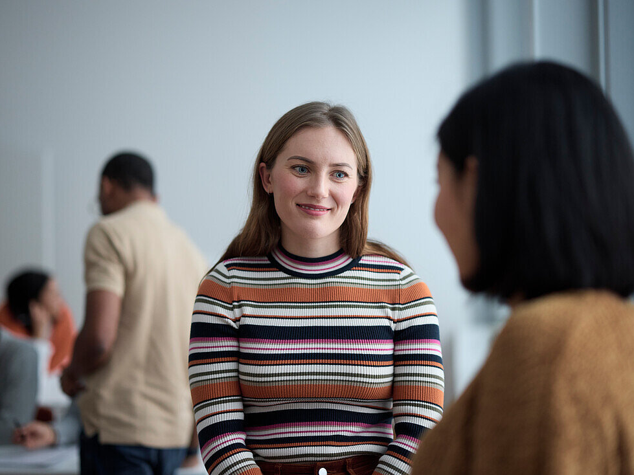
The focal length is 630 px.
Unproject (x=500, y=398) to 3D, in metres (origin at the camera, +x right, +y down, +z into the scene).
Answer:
(0.20, 0.18, 0.70)

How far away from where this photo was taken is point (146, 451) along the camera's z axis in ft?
7.24

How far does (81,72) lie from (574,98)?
4.98 metres

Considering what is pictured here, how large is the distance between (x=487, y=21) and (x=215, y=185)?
2.36 meters

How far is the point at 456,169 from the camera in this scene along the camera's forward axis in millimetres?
815

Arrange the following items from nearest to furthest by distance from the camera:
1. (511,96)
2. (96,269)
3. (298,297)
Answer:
(511,96) < (298,297) < (96,269)

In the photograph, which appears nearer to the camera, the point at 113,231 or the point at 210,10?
the point at 113,231

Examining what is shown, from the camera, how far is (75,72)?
505 centimetres

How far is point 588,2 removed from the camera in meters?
2.18

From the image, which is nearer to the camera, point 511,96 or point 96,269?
point 511,96

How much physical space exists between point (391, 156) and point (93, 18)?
8.72 ft

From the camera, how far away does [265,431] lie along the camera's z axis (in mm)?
1182

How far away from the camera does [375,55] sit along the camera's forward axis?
15.9 feet

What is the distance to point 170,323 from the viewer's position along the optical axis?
91.6 inches

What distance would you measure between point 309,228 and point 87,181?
13.9 feet

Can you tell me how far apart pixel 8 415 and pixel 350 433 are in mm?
2251

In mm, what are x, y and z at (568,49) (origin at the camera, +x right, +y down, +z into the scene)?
(933, -697, 2329)

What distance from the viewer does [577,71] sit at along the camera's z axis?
30.4 inches

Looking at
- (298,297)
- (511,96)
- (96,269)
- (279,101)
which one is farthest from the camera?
(279,101)

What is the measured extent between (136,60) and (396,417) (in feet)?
14.8

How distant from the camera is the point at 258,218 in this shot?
134 cm

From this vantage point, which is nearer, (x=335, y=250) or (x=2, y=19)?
(x=335, y=250)

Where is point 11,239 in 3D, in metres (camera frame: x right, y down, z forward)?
(-2.48, 0.01, 5.04)
